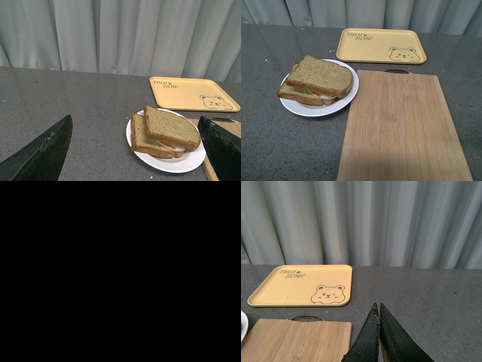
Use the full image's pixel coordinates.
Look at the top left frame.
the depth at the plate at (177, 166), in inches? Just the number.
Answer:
12.9
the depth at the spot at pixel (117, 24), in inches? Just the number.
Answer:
23.9
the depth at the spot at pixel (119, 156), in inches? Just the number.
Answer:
14.3
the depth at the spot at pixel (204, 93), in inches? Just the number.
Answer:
25.3
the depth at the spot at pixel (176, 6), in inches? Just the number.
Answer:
22.4
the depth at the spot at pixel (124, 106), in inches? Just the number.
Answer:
21.1
